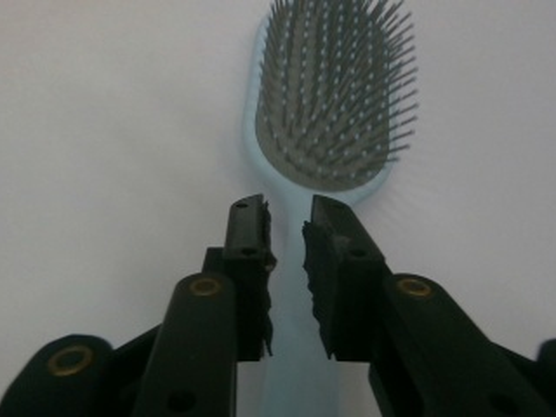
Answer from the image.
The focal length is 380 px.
**What distance is pixel (197,143) from the camera at?
A. 0.13 meters
B. 0.18 meters**
B. 0.18 meters

**What distance is pixel (304,70) from the camera at?
A. 0.29 meters
B. 0.51 meters
C. 0.10 meters
D. 0.17 meters**
D. 0.17 meters

**What distance is pixel (218,270) from the camera at?
A. 0.09 meters
B. 0.18 meters**
A. 0.09 meters

**What distance is pixel (430,313) from the camera at?
A. 0.07 meters
B. 0.14 meters
C. 0.28 meters
D. 0.56 meters**
A. 0.07 meters

